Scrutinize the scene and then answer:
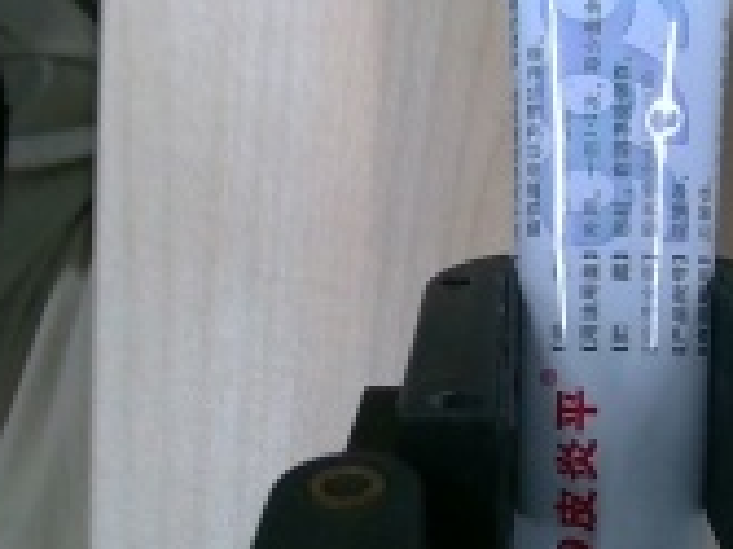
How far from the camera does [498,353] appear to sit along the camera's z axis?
0.271ft

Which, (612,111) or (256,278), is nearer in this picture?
(612,111)

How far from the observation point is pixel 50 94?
0.861ft

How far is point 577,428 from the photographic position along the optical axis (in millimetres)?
87

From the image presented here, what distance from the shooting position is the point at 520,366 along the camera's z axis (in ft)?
0.300

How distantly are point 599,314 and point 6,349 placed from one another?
0.206 metres

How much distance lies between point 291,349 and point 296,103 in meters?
0.039

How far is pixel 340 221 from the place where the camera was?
6.12 inches

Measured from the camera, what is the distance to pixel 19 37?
0.851 ft

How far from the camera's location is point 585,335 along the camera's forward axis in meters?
0.086

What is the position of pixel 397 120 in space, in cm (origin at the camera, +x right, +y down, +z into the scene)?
(0.5, -2.5, 15.3)

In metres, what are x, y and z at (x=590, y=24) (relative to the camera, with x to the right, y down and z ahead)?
(0.020, -0.023, 0.084)

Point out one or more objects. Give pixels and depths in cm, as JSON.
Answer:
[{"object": "tube", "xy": [616, 177], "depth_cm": 8.5}]

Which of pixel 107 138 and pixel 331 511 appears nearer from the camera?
pixel 331 511

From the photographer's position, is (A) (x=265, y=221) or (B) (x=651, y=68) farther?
(A) (x=265, y=221)

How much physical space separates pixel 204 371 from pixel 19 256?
122 mm

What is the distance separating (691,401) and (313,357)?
7.9 centimetres

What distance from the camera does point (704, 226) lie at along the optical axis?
0.086 meters
